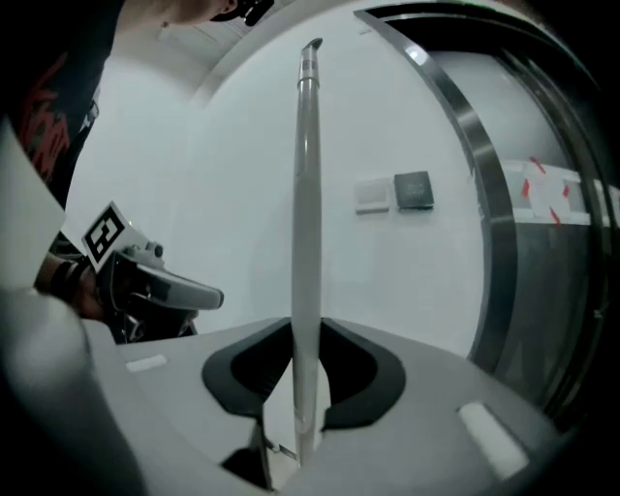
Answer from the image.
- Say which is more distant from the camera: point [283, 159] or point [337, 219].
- point [283, 159]
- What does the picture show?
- A fisheye view shows a pale pole standing upright in front of a white wall, with a person holding a device with a black-and-white marker on the left and a metal-framed door or window on the right.
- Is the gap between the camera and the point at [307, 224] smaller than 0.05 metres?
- nope
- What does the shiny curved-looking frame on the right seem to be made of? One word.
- Metal
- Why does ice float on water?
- Ice floats because it is less dense than liquid water.
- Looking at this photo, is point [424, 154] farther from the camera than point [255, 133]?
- nope
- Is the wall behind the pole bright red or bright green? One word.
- Neither
